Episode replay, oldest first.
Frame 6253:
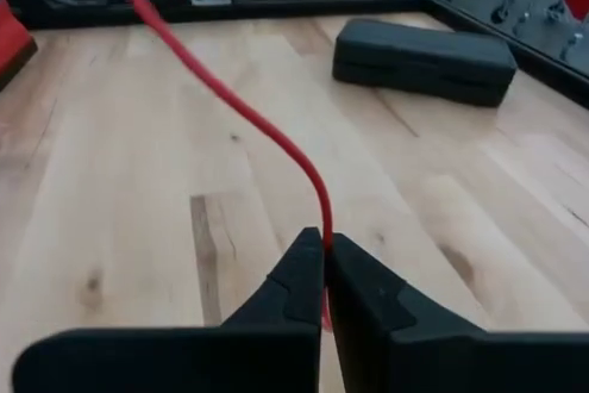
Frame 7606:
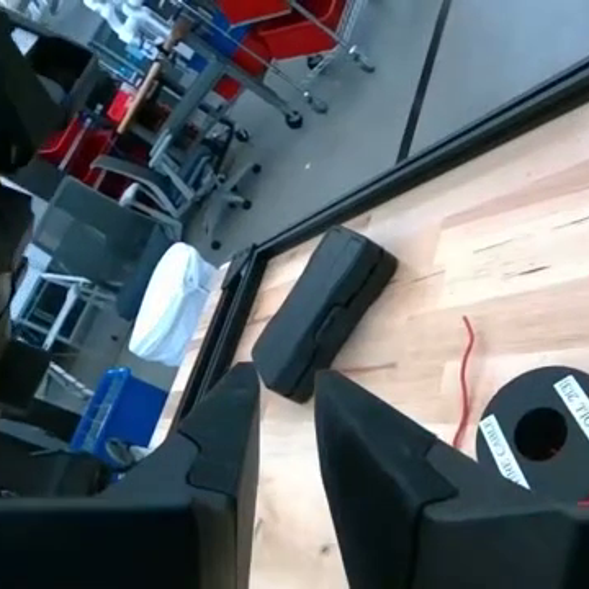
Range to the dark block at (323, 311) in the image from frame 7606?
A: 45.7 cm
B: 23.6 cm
A
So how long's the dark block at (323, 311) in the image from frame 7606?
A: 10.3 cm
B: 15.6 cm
B
